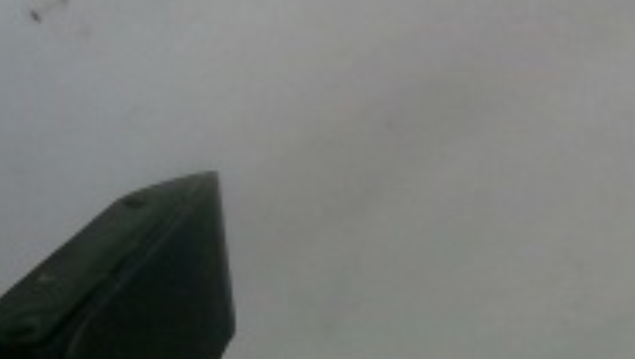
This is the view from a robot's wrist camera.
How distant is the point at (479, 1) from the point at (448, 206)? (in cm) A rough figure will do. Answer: approximately 5 cm
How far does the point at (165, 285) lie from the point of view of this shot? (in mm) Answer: approximately 84 mm
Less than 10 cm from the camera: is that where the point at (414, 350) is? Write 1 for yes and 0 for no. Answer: 0
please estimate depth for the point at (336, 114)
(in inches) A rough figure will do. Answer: approximately 8 in
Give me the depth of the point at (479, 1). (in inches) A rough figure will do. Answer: approximately 7 in
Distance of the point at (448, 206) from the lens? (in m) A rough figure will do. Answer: approximately 0.20 m
